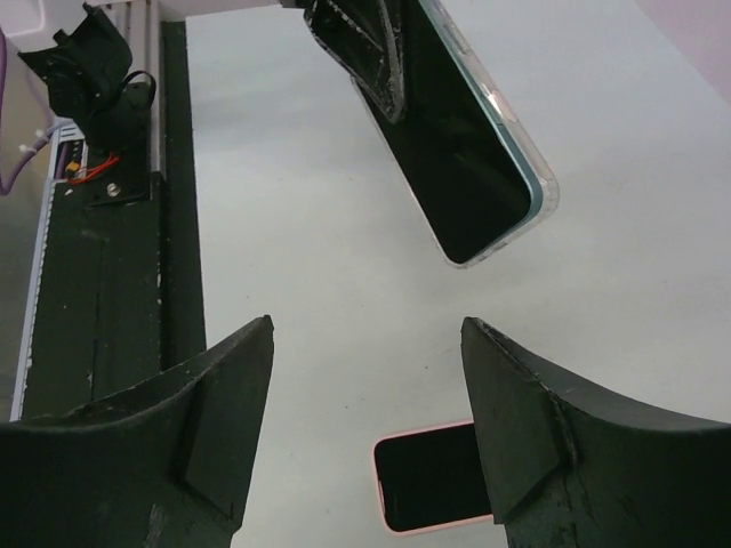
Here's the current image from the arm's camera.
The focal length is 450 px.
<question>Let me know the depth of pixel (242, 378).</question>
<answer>about 11 centimeters</answer>
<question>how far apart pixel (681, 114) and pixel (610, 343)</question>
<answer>about 37 centimeters</answer>
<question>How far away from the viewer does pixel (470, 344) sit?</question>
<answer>about 14 centimeters</answer>
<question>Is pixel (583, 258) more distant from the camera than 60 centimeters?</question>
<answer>no</answer>
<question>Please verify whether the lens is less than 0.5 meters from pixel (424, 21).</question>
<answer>yes</answer>
